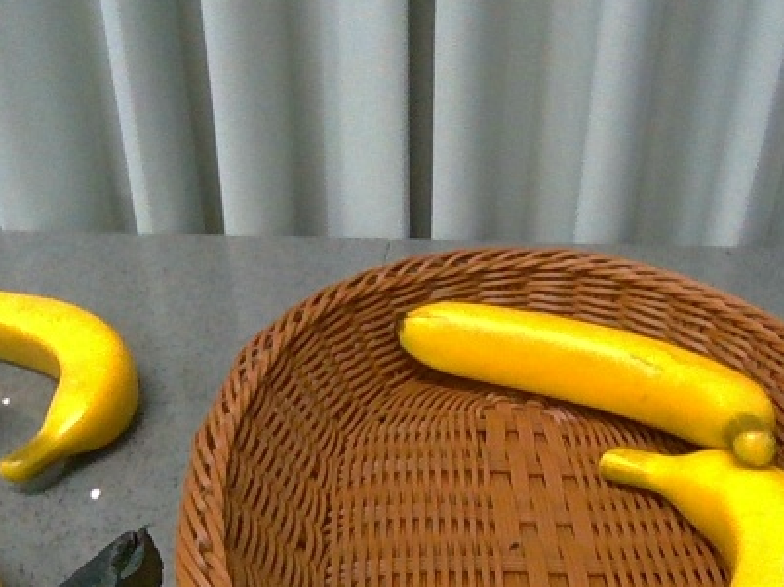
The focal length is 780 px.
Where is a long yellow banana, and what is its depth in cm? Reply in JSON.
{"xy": [652, 381], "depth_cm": 34.1}
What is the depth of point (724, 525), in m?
0.283
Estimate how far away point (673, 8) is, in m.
0.564
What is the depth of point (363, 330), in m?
0.395
